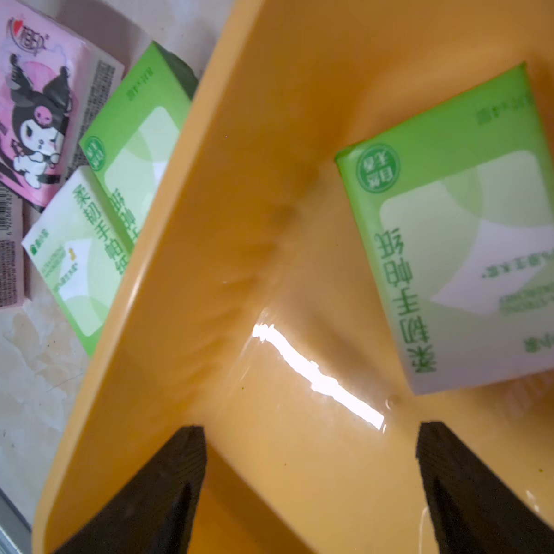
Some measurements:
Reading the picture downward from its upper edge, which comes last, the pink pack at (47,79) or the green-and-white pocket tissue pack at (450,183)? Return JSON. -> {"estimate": "the green-and-white pocket tissue pack"}
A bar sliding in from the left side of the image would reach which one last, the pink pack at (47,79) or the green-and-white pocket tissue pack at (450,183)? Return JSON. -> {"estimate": "the green-and-white pocket tissue pack"}
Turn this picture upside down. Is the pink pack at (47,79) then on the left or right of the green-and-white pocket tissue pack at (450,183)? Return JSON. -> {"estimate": "right"}
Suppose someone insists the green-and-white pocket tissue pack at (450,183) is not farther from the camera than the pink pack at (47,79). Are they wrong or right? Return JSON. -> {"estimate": "right"}
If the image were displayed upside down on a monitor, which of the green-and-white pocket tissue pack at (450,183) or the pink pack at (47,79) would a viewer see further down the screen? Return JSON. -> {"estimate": "the pink pack"}
